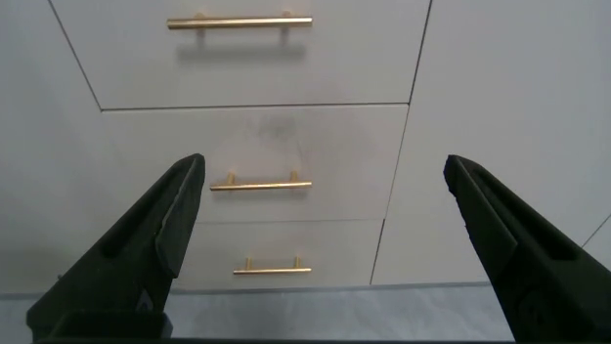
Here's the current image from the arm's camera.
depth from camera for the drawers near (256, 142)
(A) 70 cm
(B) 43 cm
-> B
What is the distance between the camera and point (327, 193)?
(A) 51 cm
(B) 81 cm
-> A
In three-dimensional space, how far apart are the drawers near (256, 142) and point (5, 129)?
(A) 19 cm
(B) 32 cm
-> B
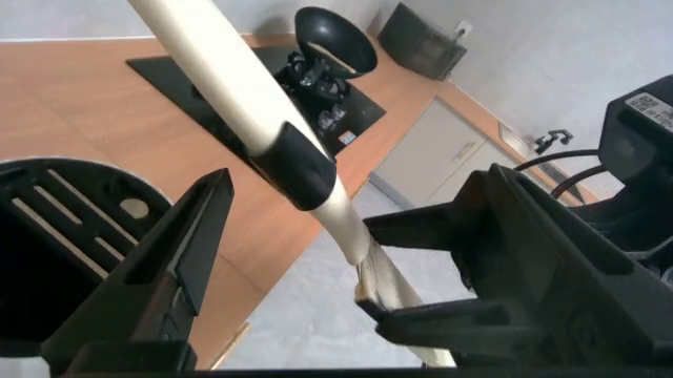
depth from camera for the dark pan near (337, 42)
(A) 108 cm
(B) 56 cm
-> A
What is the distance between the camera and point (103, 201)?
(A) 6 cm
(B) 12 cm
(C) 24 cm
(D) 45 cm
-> C
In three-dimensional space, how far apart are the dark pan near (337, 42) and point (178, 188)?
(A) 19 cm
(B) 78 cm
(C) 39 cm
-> B
